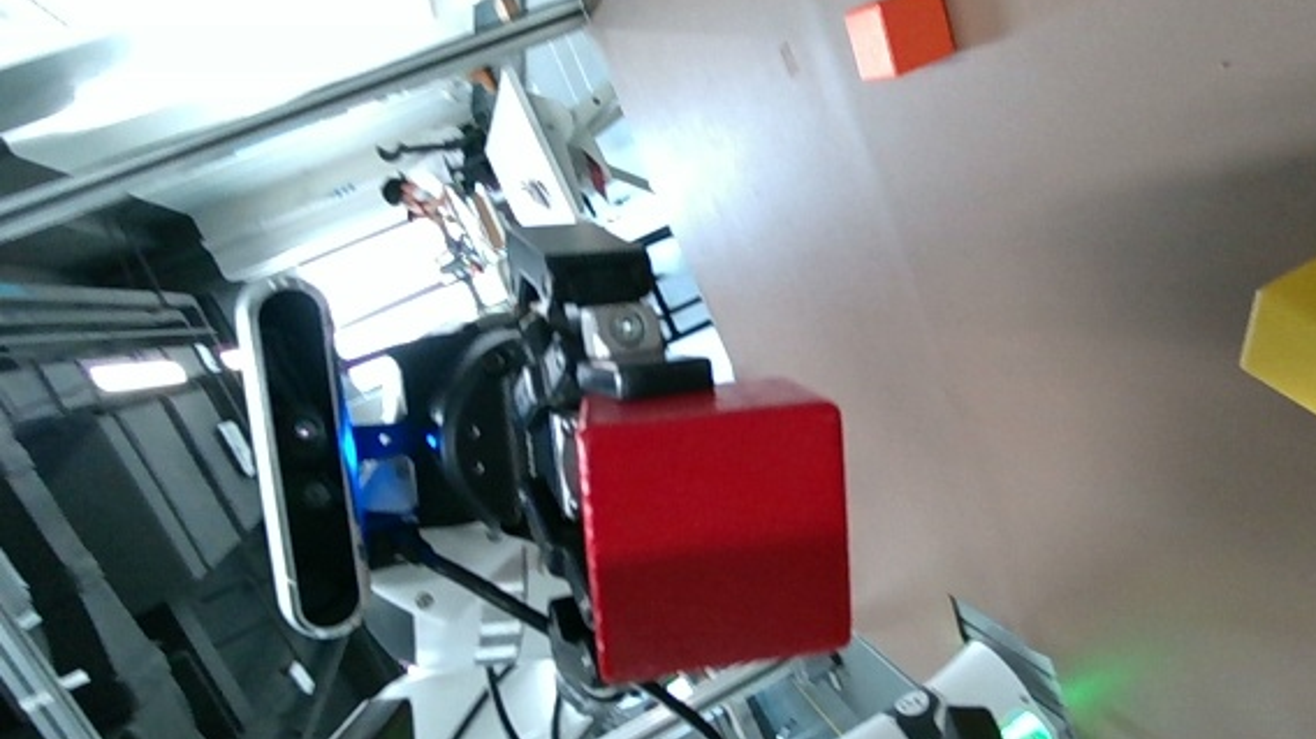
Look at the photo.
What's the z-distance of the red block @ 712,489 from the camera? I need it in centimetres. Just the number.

21

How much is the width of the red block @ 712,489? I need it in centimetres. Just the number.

6

